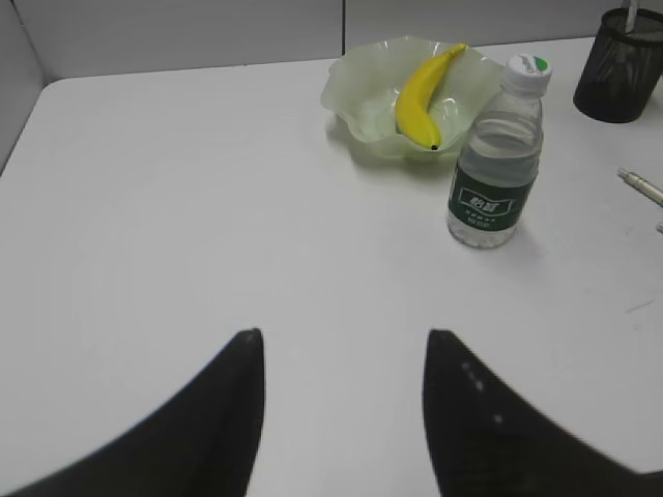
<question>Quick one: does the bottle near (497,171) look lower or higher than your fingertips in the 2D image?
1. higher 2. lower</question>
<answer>1. higher</answer>
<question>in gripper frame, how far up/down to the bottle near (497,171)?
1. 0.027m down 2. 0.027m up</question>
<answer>1. 0.027m down</answer>
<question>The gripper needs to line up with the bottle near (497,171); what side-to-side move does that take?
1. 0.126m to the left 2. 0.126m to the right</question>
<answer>2. 0.126m to the right</answer>
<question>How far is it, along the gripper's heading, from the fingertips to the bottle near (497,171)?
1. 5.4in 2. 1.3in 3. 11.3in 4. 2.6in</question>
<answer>3. 11.3in</answer>
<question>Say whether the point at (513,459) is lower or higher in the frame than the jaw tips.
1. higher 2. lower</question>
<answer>2. lower</answer>
